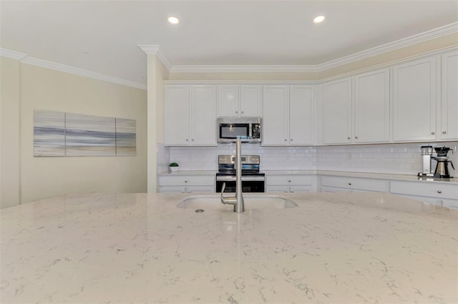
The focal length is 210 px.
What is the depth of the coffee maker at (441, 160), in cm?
245.3
